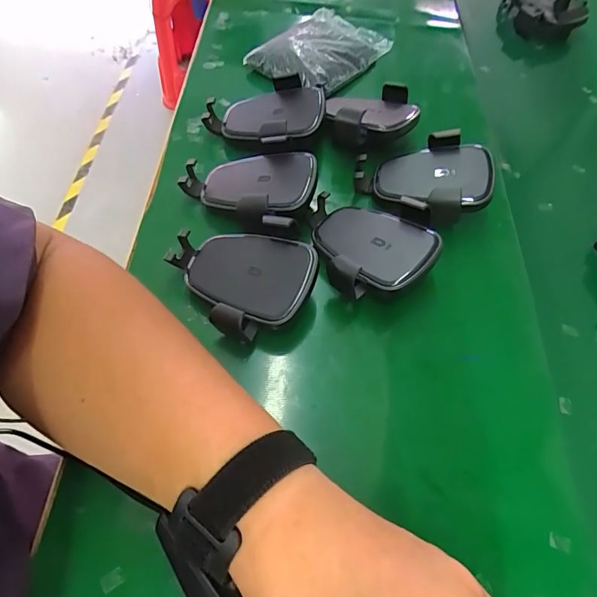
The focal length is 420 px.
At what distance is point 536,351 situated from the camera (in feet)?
1.089

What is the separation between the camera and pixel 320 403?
0.297 meters

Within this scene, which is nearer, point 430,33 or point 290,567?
point 290,567

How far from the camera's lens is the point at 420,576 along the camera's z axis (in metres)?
0.163

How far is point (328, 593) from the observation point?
0.156 m

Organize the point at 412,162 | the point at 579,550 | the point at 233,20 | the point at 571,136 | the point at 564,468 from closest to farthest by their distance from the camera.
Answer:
1. the point at 579,550
2. the point at 564,468
3. the point at 412,162
4. the point at 233,20
5. the point at 571,136

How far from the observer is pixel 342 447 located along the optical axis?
286mm

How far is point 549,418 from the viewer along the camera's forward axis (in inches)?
12.07

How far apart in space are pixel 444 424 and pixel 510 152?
90.6 centimetres

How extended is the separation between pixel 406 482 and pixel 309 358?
10.8 centimetres

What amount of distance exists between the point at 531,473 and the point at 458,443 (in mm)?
51

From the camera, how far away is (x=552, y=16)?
1.851ft

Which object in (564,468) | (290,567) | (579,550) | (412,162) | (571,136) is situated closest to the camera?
(290,567)

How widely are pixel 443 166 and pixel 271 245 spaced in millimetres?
186

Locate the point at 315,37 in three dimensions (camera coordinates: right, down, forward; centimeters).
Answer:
(2.1, -31.2, 50.6)

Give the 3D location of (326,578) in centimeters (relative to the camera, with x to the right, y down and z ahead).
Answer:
(1.1, 10.7, 15.9)

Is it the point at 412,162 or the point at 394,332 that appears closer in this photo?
the point at 394,332

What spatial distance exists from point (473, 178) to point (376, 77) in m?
0.236

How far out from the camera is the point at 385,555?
0.168 metres

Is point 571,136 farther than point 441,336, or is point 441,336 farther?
point 571,136

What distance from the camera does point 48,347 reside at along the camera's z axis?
0.213m

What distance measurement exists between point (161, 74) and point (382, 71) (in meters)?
1.359

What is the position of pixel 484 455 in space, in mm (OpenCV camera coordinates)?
(132, 111, 294)
